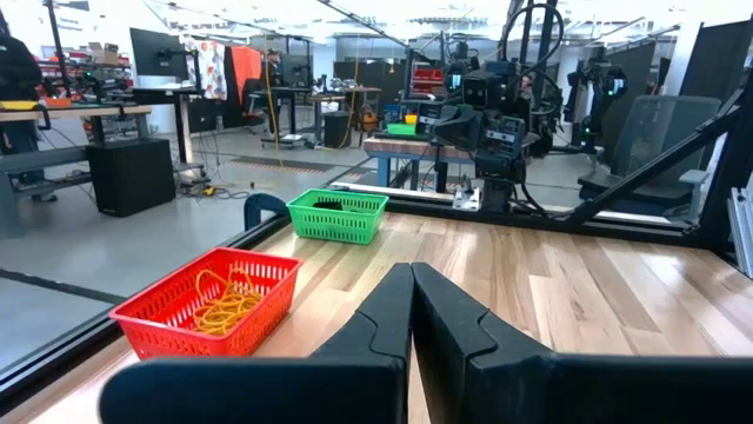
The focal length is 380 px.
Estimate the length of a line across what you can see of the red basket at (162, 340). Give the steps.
True size ≈ 15.5 cm
Edges: (120, 305), (290, 299)
Size in the image = √((290 - 120)² + (305 - 299)²) = 170 px
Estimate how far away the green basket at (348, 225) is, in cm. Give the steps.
True size ≈ 14.7 cm
Edges: (290, 210), (380, 221)
Size in the image = √((380 - 290)² + (221 - 210)²) = 91 px
Distance from the camera = focal length × true size / size in the image = 380 × 14.7 / 91 = 61.4 cm
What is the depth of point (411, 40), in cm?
459.7
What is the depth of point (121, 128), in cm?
344.6
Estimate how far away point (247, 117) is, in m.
5.052
